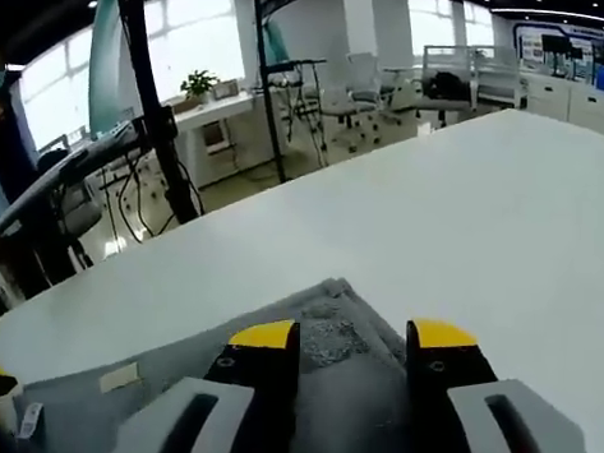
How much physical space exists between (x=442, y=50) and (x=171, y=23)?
12.888ft

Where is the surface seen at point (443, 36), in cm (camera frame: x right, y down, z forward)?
(286.0, -402.3, 407.5)

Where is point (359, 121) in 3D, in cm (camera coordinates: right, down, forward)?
(73.6, -138.2, 332.2)

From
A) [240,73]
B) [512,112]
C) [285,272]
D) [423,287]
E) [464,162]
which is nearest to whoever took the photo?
[423,287]

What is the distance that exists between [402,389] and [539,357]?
7.9 cm

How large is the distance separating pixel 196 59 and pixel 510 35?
7.683m

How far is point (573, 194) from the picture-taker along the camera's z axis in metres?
0.182

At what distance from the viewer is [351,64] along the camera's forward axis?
273.7cm

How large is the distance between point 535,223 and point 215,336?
0.881 ft

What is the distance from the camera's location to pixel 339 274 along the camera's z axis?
0.188 meters

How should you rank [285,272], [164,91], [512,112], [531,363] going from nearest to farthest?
[531,363], [285,272], [512,112], [164,91]

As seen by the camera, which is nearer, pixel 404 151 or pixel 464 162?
pixel 464 162

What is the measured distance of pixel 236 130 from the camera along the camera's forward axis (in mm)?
2452

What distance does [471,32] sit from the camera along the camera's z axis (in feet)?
13.693

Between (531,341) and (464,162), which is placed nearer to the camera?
(531,341)

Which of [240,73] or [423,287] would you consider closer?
[423,287]

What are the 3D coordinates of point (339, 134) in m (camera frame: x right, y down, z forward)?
(0.427, -1.097, 3.078)

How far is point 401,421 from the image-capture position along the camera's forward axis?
92 millimetres

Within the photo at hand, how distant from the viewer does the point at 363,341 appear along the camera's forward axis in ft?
0.449

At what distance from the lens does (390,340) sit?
5.24 inches

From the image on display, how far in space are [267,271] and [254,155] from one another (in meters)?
2.568

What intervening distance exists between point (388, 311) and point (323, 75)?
4765mm

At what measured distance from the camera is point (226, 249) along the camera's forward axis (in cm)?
24.2
